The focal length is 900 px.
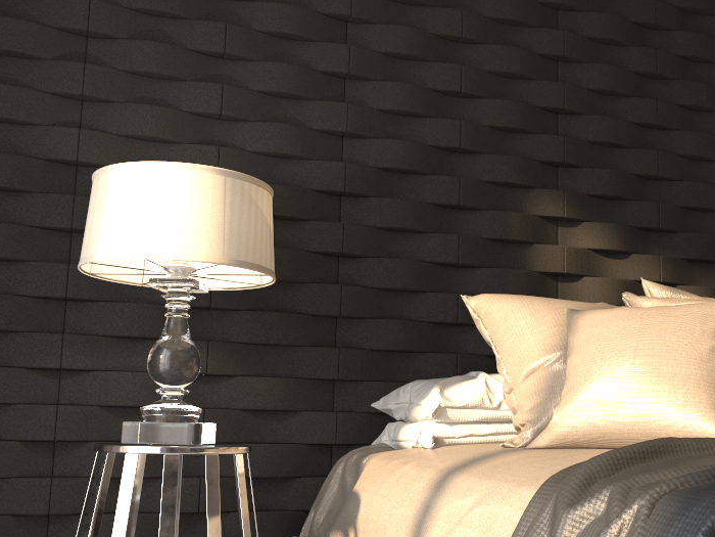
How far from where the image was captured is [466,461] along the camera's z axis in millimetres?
2032

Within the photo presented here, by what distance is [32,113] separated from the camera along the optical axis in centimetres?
268

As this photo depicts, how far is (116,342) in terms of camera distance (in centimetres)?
267

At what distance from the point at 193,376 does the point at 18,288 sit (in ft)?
2.38

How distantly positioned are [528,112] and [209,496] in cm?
181

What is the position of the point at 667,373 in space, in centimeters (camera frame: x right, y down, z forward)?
(68, 23, 192)

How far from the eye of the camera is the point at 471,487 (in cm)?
179

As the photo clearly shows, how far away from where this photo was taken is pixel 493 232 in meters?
3.04

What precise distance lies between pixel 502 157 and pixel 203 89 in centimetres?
101

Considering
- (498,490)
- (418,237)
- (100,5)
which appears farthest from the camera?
(418,237)

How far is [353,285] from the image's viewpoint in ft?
9.52

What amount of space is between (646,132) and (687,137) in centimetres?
17

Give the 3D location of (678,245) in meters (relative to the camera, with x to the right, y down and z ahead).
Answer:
(1.20, -0.08, 3.27)

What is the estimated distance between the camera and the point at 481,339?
298 cm

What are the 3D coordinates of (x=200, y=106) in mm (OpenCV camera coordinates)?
(-476, -494, 2824)

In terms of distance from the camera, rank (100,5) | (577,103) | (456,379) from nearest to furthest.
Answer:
(456,379), (100,5), (577,103)

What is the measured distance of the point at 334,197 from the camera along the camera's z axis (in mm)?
2935

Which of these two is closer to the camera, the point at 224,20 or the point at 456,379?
the point at 456,379

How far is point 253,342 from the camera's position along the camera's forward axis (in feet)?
9.04

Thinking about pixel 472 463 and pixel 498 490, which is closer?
pixel 498 490

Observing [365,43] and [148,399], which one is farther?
[365,43]

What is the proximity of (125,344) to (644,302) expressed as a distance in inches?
58.4

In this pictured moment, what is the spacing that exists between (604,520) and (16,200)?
78.6 inches
